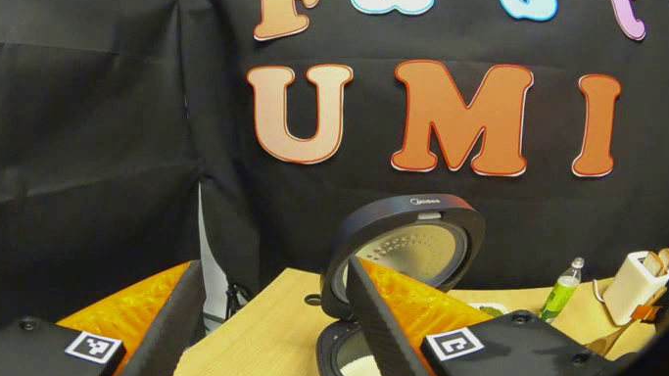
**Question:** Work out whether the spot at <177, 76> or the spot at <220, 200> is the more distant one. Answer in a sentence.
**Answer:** In terms of distance to the camera, between the spot at <177, 76> and the spot at <220, 200> the larger belongs to the spot at <220, 200>.

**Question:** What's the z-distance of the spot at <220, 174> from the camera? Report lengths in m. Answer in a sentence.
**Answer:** Looking through the camera, the spot at <220, 174> is about 1.079 metres away.

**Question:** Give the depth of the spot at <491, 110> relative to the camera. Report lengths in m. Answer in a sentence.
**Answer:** The z-distance from the camera to the spot at <491, 110> is 0.712 metres.

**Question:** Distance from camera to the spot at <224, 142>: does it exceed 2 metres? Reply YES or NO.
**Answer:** NO

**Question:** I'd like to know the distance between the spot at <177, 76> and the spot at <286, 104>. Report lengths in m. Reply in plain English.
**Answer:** Straight-line distance, the spot at <177, 76> to the spot at <286, 104>: 0.436 metres.

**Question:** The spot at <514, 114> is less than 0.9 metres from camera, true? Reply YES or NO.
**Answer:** YES

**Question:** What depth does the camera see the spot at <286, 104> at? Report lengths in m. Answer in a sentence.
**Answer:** From the lens, the spot at <286, 104> is about 0.878 metres away.

